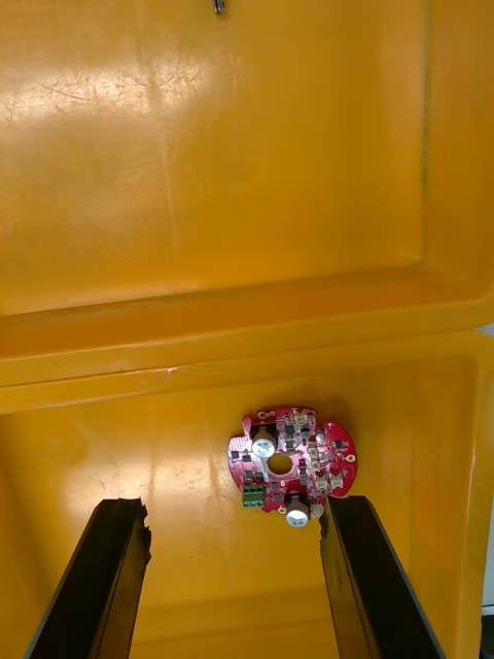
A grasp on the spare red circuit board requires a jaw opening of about 9.2 centimetres.
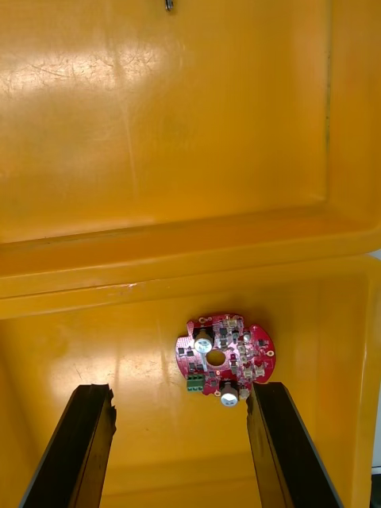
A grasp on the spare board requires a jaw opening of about 9.2 centimetres.
